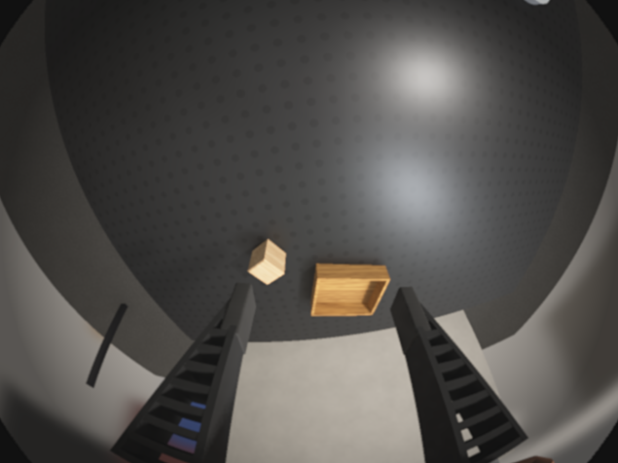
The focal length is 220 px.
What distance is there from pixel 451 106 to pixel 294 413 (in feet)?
2.40

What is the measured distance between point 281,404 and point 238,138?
2.177 ft

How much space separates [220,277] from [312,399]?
482 millimetres

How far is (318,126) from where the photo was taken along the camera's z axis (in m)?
0.19

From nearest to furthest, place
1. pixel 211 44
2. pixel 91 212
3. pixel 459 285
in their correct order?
1. pixel 211 44
2. pixel 459 285
3. pixel 91 212

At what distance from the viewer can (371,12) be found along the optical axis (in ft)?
0.40

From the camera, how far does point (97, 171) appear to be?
0.19 metres

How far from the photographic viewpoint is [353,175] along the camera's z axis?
0.22 metres

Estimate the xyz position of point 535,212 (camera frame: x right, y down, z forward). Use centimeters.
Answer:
(39.3, -3.4, 24.6)

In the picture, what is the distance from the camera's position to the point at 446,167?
0.692 ft

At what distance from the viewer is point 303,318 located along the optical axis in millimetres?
365

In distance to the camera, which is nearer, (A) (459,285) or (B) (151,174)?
(B) (151,174)

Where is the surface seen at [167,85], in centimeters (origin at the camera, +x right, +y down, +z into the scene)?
(-13.4, -13.9, 15.2)

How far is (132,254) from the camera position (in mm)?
273

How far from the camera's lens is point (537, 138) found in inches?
6.86

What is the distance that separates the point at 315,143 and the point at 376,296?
0.23 m

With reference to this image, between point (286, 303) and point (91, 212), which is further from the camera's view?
point (91, 212)
